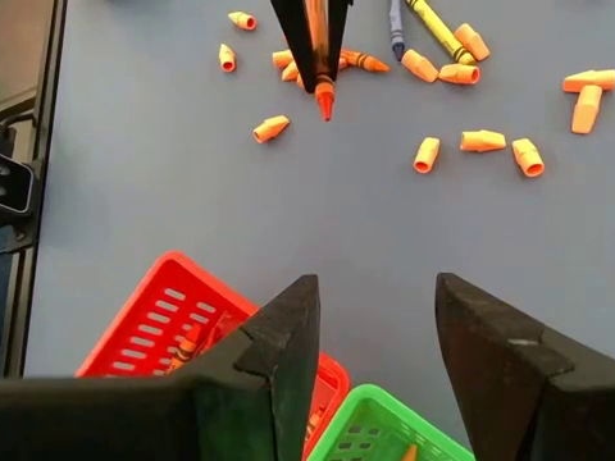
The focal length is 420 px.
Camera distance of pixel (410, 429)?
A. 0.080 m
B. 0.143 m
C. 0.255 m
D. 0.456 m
B
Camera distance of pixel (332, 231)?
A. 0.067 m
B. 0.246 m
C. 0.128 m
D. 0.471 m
B
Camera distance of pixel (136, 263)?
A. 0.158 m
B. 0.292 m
B
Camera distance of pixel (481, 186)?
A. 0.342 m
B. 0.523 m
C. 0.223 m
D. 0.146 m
C
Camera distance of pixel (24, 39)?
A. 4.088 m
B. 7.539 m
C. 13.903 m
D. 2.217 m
D
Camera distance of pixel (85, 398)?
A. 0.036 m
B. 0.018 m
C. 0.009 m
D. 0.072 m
A
